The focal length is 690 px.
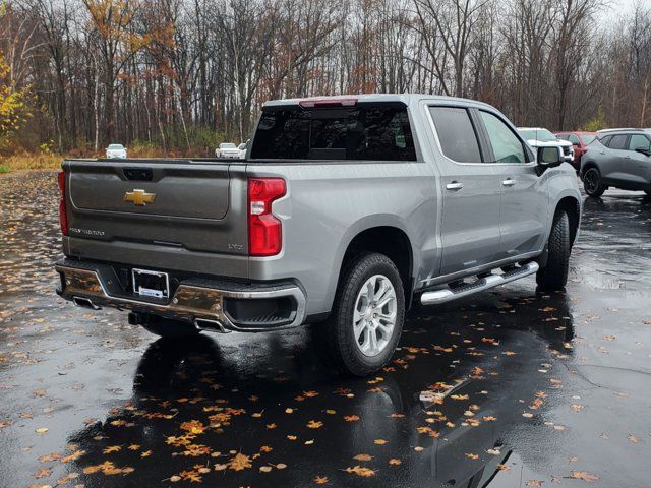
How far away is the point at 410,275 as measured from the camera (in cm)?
546

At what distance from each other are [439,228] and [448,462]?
7.73 feet

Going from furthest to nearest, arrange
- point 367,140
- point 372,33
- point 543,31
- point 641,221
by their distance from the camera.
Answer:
point 372,33, point 543,31, point 641,221, point 367,140

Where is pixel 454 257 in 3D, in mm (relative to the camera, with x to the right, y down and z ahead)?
(1108, 118, 5902)

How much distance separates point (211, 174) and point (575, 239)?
18.0ft

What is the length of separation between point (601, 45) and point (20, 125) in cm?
5066

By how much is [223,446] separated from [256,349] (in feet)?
6.32

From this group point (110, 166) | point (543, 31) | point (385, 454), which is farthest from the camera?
point (543, 31)

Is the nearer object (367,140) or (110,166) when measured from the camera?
(110,166)

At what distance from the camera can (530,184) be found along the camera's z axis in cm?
704

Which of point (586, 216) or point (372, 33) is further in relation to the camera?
point (372, 33)

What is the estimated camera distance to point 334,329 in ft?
15.6

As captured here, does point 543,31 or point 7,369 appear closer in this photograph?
point 7,369

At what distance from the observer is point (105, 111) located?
6312 cm

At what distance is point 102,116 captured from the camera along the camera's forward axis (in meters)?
64.2

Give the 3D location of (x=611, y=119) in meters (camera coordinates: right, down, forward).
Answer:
(25.87, -11.26, 61.94)

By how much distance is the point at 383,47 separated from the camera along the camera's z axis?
2408 inches

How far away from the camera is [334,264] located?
4.62m

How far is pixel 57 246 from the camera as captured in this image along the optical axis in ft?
37.6

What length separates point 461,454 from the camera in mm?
3816

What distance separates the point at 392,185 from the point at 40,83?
2331 inches

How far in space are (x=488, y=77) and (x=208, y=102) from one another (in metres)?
25.7

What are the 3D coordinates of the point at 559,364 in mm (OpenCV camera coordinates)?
(1842, 947, 5387)
